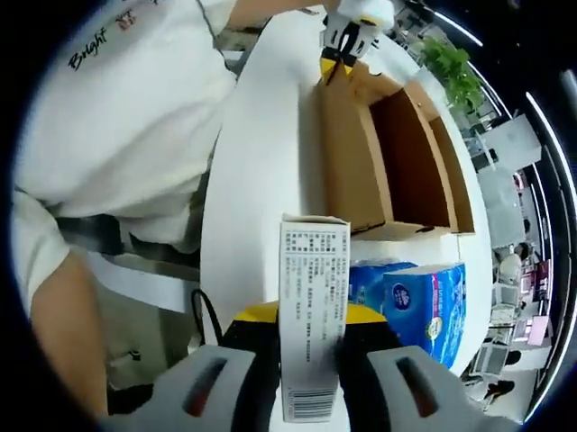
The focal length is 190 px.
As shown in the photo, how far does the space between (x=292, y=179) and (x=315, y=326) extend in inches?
7.25

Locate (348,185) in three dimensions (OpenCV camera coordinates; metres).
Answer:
(0.047, -0.036, 0.196)

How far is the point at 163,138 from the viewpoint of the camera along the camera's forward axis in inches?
5.61

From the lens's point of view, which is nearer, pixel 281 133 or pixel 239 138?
pixel 239 138

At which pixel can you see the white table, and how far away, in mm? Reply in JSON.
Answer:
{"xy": [252, 180], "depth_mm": 206}

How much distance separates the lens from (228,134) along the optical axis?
0.672ft

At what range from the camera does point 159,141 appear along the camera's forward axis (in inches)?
5.51

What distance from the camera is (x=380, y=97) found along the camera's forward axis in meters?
0.308

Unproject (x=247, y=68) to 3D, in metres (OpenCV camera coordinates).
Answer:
(-0.099, -0.263, 0.241)

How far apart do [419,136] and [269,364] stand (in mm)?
348

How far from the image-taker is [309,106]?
0.270 m

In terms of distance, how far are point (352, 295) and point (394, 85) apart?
374 millimetres

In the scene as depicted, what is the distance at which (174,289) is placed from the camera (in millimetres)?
213

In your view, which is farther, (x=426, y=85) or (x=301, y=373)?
(x=426, y=85)

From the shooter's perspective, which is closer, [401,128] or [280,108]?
[280,108]

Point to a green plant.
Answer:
[451,72]

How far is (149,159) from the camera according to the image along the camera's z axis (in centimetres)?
14.0

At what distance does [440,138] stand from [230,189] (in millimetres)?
464

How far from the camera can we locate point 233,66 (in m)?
0.327
